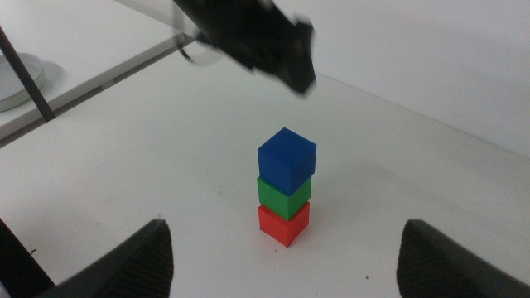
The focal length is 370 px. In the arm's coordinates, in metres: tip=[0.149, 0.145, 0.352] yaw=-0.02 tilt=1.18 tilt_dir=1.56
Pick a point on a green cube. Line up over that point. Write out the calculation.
Green cube: pixel (284, 204)
Where the gripper would land: below the image
Error right in the image ≈ 0.010 m
Error up in the image ≈ 0.220 m
Image right, in the arm's axes = (cos(yaw), sin(yaw)) = (cos(-0.02), sin(-0.02)) = (1.000, -0.020)
Image up, in the arm's axes = (-sin(yaw), cos(yaw)) = (0.020, 1.000)
Move = error right × image right + error up × image up = 0.010 × (1.000, -0.020) + 0.220 × (0.020, 1.000) = (0.014, 0.220) m
New position = tip + move = (0.149, 0.145) + (0.014, 0.220) = (0.163, 0.365) m
Length of the move = √(0.014² + 0.220²) = 0.220 m
Lined up already (within 0.02 m)? 0.220 ≥ 0.02, so no
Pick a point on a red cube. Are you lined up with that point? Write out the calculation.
Red cube: pixel (282, 228)
Where the gripper would land: below the image
Error right in the image ≈ 0.009 m
Error up in the image ≈ 0.220 m
Image right, in the arm's axes = (cos(yaw), sin(yaw)) = (cos(-0.02), sin(-0.02)) = (1.000, -0.020)
Image up, in the arm's axes = (-sin(yaw), cos(yaw)) = (0.020, 1.000)
Move = error right × image right + error up × image up = 0.009 × (1.000, -0.020) + 0.220 × (0.020, 1.000) = (0.013, 0.220) m
New position = tip + move = (0.149, 0.145) + (0.013, 0.220) = (0.162, 0.365) m
Length of the move = √(0.013² + 0.220²) = 0.220 m
Lined up (within 0.02 m)? 0.220 ≥ 0.02, so no
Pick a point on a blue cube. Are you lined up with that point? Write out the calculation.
Blue cube: pixel (287, 152)
Where the gripper would land: below the image
Error right in the image ≈ 0.013 m
Error up in the image ≈ 0.237 m
Image right, in the arm's axes = (cos(yaw), sin(yaw)) = (cos(-0.02), sin(-0.02)) = (1.000, -0.020)
Image up, in the arm's axes = (-sin(yaw), cos(yaw)) = (0.020, 1.000)
Move = error right × image right + error up × image up = 0.013 × (1.000, -0.020) + 0.237 × (0.020, 1.000) = (0.018, 0.237) m
New position = tip + move = (0.149, 0.145) + (0.018, 0.237) = (0.167, 0.382) m
Length of the move = √(0.018² + 0.237²) = 0.238 m
Lined up (within 0.02 m)? 0.238 ≥ 0.02, so no
